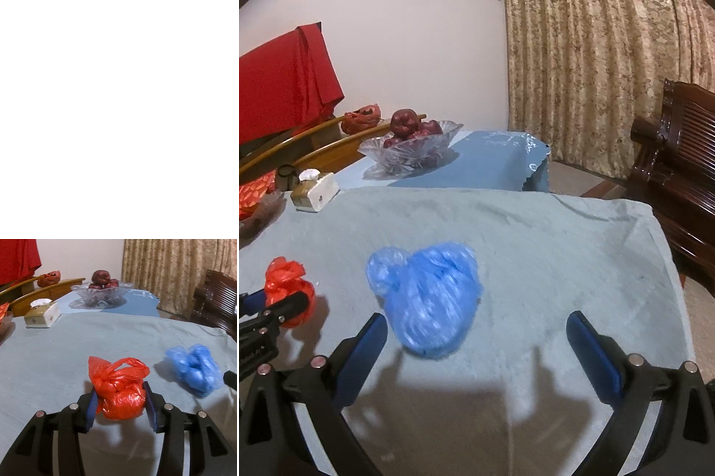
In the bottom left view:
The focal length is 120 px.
How much is the width of the knotted red plastic bag at (x=120, y=395), in cm? Just the number.
=> 4.4
please estimate depth for the tissue box at (x=42, y=314)
(Unit: cm) Just the number.
=> 27.5
